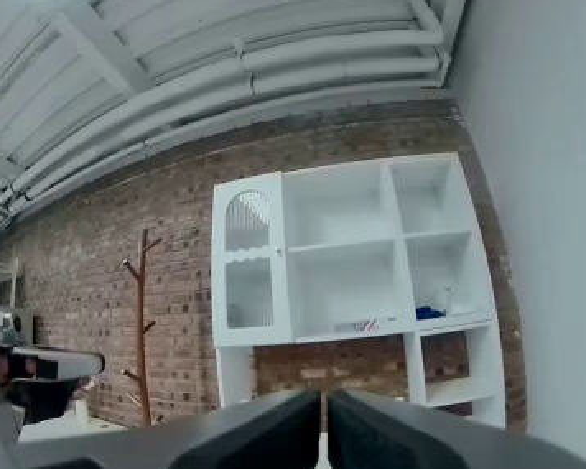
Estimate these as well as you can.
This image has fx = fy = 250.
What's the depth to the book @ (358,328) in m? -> Estimated at 0.8 m.
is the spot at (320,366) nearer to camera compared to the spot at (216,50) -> Yes
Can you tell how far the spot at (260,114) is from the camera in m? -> I'd estimate 1.6 m.
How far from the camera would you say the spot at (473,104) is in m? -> Roughly 1.1 m.
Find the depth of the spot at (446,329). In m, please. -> It's about 0.7 m away.
